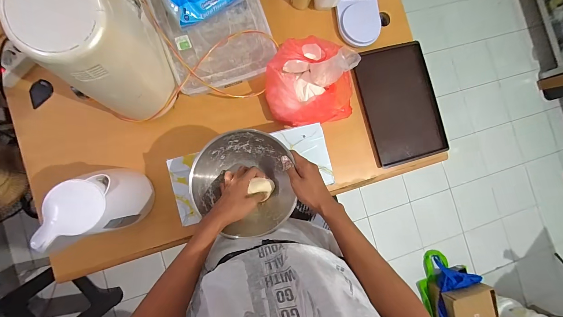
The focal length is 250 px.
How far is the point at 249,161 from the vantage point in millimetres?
595

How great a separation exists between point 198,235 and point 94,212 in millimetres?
219

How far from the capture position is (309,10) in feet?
2.592

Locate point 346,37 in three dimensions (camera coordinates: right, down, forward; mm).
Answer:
(207, -387, 797)

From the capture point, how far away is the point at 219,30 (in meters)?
0.702

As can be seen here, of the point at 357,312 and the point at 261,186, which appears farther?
the point at 261,186

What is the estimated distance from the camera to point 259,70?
2.259 ft

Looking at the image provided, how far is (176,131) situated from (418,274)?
1.757 meters

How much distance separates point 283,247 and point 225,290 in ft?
0.342

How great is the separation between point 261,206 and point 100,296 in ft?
3.785

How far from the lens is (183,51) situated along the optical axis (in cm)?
66.4

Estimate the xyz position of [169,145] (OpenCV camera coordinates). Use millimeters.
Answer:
(-334, -38, 745)

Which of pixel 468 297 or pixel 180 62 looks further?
pixel 468 297

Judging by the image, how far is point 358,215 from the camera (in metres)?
1.528

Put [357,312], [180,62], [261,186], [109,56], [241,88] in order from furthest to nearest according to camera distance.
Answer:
[241,88], [180,62], [261,186], [109,56], [357,312]

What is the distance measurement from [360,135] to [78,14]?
0.721 meters

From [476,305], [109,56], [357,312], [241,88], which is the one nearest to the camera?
[357,312]

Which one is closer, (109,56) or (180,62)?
(109,56)

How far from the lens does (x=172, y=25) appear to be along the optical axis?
26.18 inches

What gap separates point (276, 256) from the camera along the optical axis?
0.379 metres

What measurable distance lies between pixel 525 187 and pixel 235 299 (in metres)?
2.272

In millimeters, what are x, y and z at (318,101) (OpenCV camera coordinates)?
(106, -166, 722)

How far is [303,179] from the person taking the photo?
49.8 centimetres
